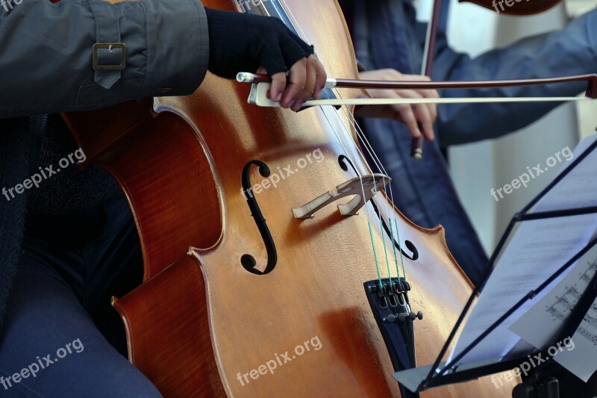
The real-world length of the f-hole seen at (258, 220) comes to approximately 0.14 m.
The estimated depth of the fingerless glove from the camera is 1.35 m.
In this image, the depth of the f-hole seen at (258, 220) is roughly 1.39 m.
